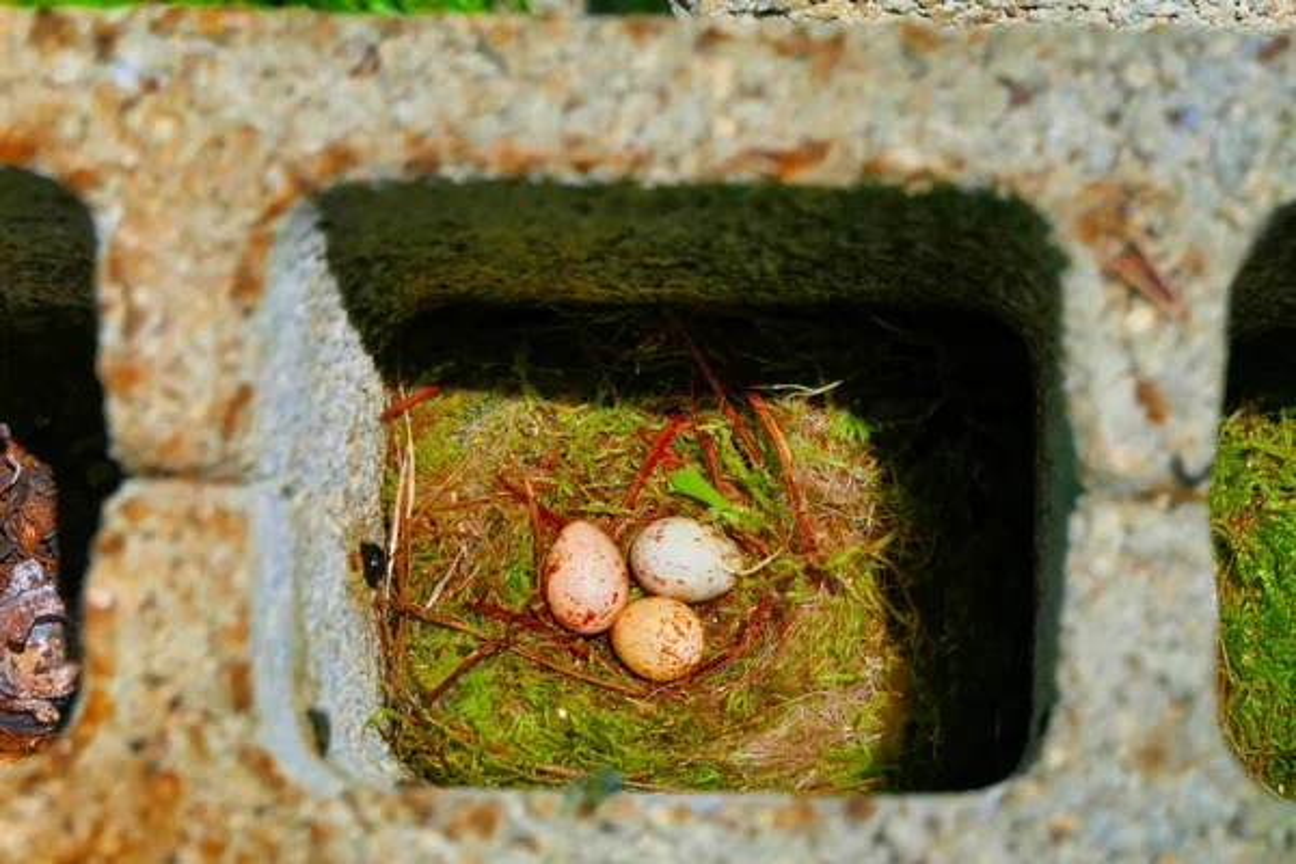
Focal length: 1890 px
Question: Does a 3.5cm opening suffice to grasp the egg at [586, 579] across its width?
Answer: yes

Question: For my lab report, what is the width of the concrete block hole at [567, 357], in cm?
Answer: 13.9cm

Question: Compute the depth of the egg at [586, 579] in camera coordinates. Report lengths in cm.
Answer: 33.0cm

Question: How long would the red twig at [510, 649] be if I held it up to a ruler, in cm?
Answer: 4.9cm

